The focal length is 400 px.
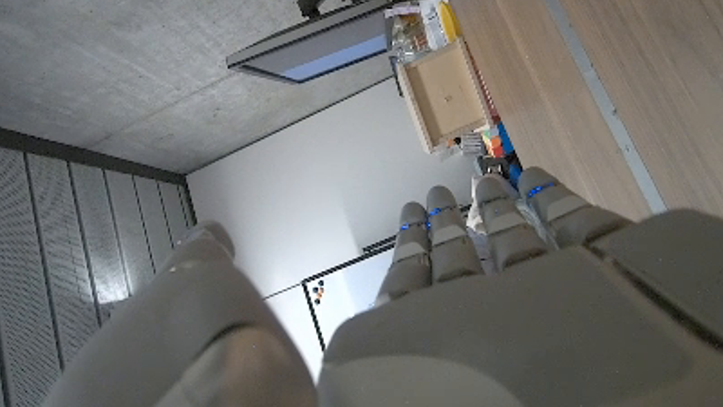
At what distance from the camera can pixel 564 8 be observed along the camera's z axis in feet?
0.938

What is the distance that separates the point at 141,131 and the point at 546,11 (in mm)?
2036

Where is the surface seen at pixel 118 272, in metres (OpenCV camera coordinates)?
(-1.139, 0.290, 1.844)

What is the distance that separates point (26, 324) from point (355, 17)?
58.47 inches

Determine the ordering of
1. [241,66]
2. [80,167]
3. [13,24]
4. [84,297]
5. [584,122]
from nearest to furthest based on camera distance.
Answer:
[584,122]
[241,66]
[13,24]
[84,297]
[80,167]

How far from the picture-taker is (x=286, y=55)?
36.96 inches

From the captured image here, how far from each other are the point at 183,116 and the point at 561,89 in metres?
1.964

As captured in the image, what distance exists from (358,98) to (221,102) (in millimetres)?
891

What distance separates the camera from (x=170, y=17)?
131.4 centimetres

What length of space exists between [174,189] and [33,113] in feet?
3.344

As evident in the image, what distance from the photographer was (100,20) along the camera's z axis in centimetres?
121.5

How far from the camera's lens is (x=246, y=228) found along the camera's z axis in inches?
99.75

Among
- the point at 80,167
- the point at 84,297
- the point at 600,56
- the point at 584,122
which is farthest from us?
the point at 80,167

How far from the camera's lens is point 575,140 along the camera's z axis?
353 millimetres

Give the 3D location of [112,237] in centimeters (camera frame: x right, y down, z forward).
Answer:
(-119.4, 14.7, 188.2)

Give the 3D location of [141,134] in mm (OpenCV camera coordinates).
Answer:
(-1107, -321, 1952)

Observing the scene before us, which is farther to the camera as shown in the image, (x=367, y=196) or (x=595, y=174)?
(x=367, y=196)

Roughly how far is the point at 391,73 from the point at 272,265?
1317 mm

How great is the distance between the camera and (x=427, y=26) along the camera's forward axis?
0.995 m

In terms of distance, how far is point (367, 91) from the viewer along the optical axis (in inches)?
98.82

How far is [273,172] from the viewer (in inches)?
100.17

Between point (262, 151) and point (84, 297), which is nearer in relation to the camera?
point (84, 297)

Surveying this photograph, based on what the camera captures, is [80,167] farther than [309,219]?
No
